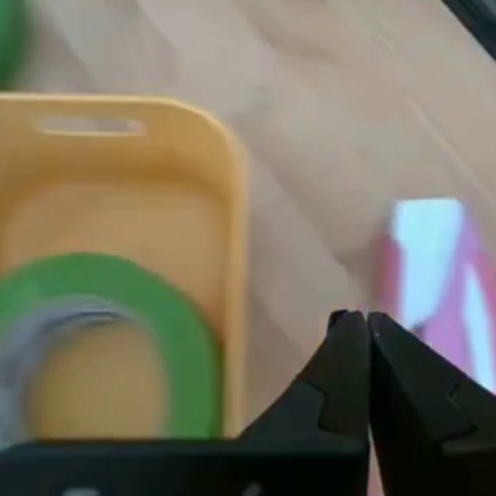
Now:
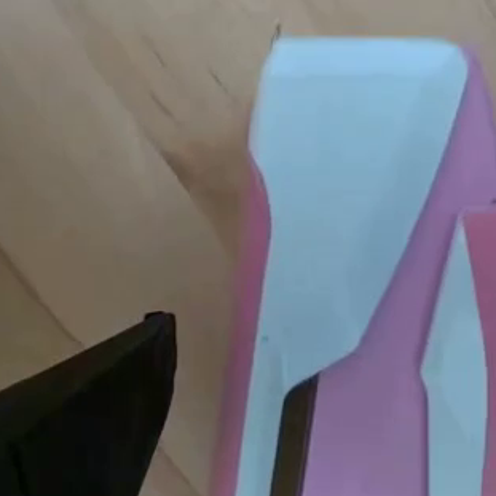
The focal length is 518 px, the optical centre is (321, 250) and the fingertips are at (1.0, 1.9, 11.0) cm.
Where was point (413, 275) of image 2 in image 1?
[452, 283]
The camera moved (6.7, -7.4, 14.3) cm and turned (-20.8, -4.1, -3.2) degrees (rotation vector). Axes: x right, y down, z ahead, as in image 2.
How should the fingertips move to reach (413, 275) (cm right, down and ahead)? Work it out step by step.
Match in image 1: (452, 283)
Lens distortion: small
Without the rotation = (452, 283) rotated by (20.8, 4.1, 3.2) degrees = (502, 98)
Parallax in y = 98 − 275 = -177 px
Pixels from centre = 98 − 250 = -152 px
Depth = (focal length × move down − pixels from centre × move ahead) / parallax = (518 × (-7.4) − (-152) × 14.3) / (-177) = (-3833.2 − (-2173.6)) / (-177) = -1659.6 / (-177) = 9.4 cm
Right of the camera = (x − centre x) × depth / focal length = (413 − 321) × 9.4 / 518 = 1.7 cm
Down from the camera = (y − centre y) × depth / focal length = (275 − 250) × 9.4 / 518 = 0.5 cm
From the fingertips = (right, down, depth) − fingertips = (1.7, 0.5, 9.4) − (1.0, 1.9, 11.0) = (0.7, -1.4, -1.6) cm
Between the fingers? no
